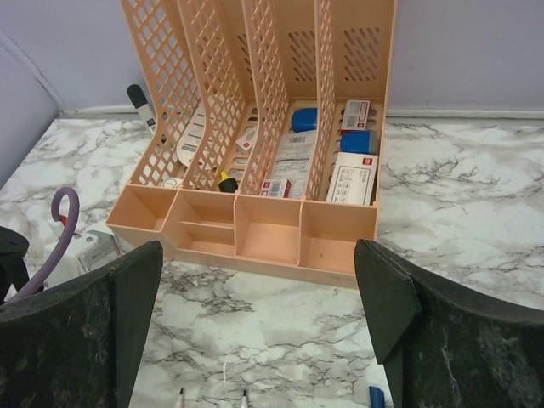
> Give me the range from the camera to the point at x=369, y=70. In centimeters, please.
That's 50 centimeters.
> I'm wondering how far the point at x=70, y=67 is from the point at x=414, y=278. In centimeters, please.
It's about 76 centimeters.
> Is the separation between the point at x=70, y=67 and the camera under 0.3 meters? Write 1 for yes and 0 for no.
0
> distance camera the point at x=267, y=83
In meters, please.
Roughly 0.46 meters.
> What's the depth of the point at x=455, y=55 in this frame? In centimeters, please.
The camera is 46 centimeters from the point at x=455, y=55.
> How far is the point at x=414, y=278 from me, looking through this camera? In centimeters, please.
The depth is 10 centimeters.
